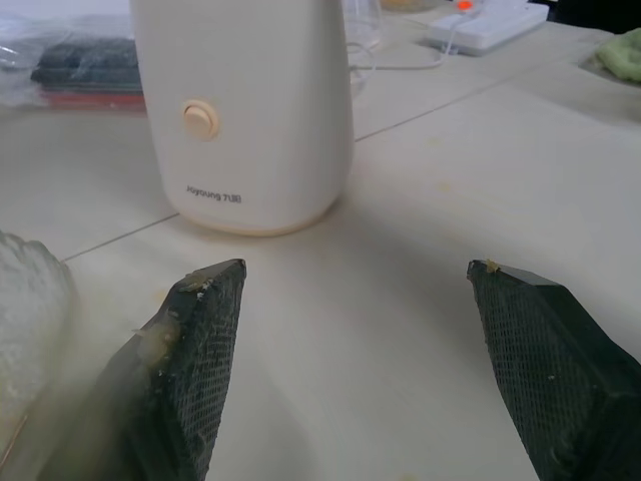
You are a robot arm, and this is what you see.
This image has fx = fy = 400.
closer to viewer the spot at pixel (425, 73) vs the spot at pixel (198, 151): The spot at pixel (198, 151).
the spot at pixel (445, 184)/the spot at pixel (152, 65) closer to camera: The spot at pixel (152, 65).
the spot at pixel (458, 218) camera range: 26.3 centimeters.
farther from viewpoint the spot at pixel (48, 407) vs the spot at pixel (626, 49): The spot at pixel (626, 49).
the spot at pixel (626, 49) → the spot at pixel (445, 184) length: 33.1 centimeters.
